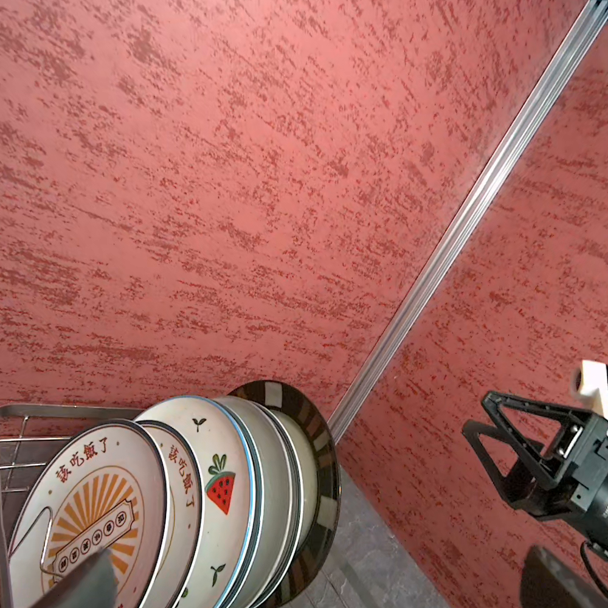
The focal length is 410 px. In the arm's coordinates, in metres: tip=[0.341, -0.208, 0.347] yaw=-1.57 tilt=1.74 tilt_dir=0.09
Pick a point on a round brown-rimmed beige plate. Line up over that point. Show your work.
Round brown-rimmed beige plate: pixel (279, 396)
Going straight down, the gripper lands: below the image
Offset right in the image ~ 0.021 m
Offset up in the image ~ 0.354 m
Image right, in the arm's axes = (cos(yaw), sin(yaw)) = (cos(-1.57), sin(-1.57)) = (0.001, -1.000)
Image up, in the arm's axes = (-sin(yaw), cos(yaw)) = (1.000, 0.001)
Move = offset right * image right + offset up * image up = 0.021 * (0.001, -1.000) + 0.354 * (1.000, 0.001) = (0.354, -0.021) m
Goal = tip + move = (0.341, -0.208) + (0.354, -0.021) = (0.695, -0.229) m
Length of the move = sqrt(0.354**2 + (-0.021)**2) = 0.355 m
Lined up before the move (within 0.02 m)? 0.355 >= 0.02, so no
